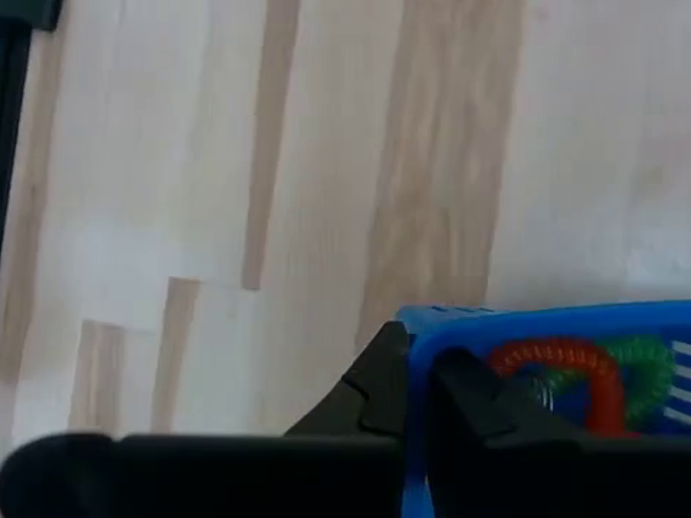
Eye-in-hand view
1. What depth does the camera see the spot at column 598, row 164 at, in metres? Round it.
0.16 m from the camera.
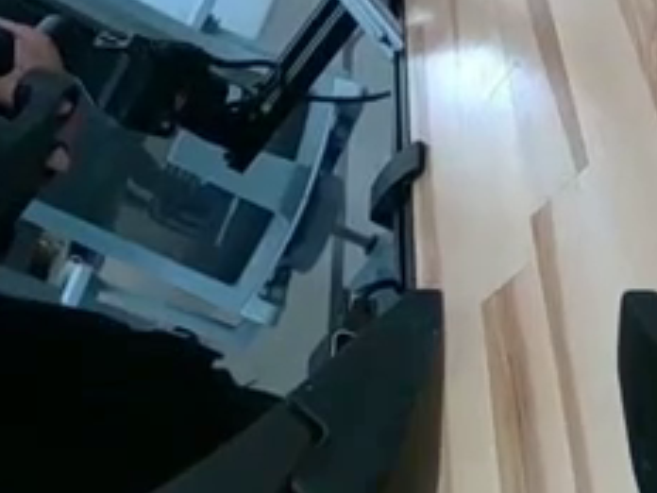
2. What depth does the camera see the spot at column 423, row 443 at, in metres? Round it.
0.09 m from the camera.
